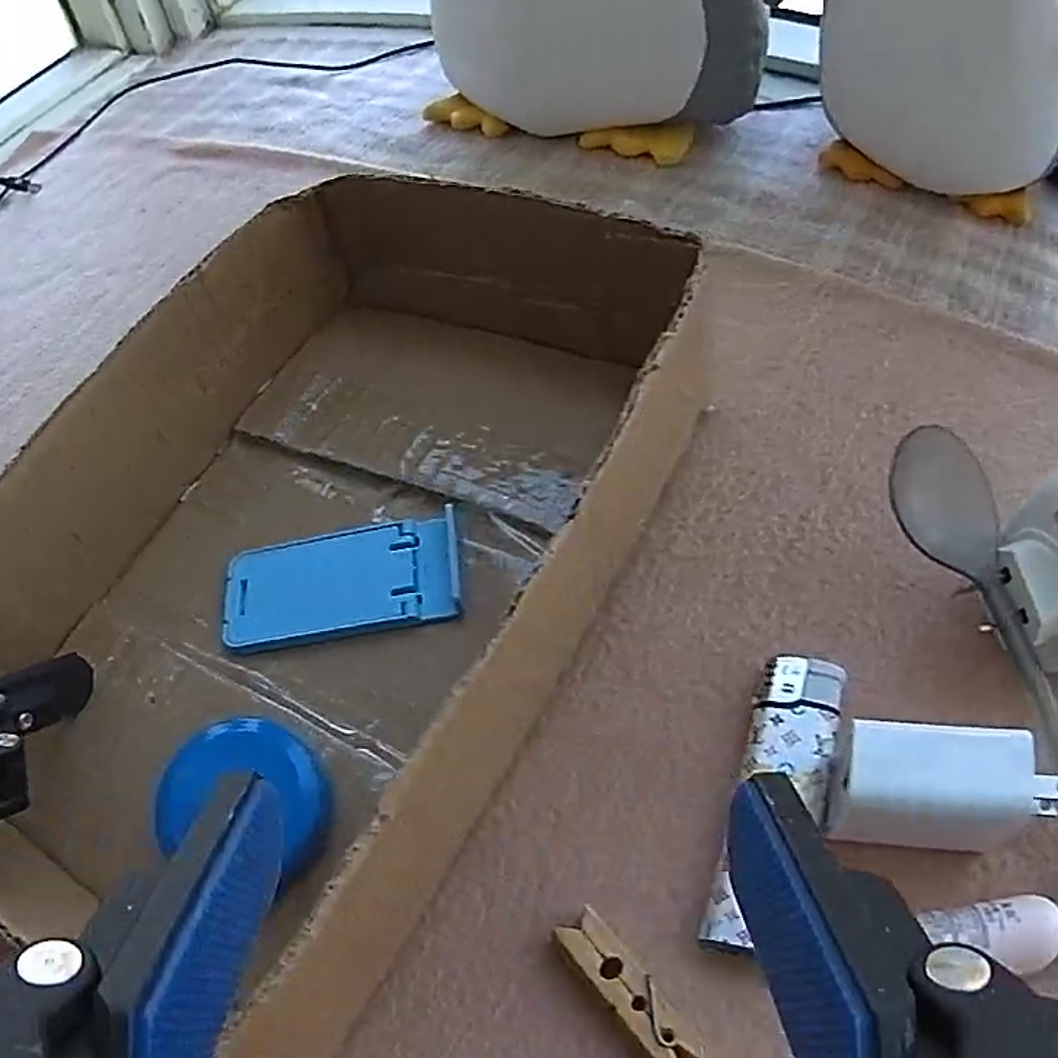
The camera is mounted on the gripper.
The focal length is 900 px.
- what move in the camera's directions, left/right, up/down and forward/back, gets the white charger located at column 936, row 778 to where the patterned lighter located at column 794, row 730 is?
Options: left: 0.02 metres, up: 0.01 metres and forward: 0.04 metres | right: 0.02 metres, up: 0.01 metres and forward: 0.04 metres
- left: 0.02 metres, up: 0.01 metres and forward: 0.04 metres
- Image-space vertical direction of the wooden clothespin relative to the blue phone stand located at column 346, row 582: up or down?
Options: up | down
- down
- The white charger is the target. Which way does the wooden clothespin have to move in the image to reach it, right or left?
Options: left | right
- right
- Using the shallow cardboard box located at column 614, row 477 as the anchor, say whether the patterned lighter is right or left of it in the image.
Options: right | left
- right
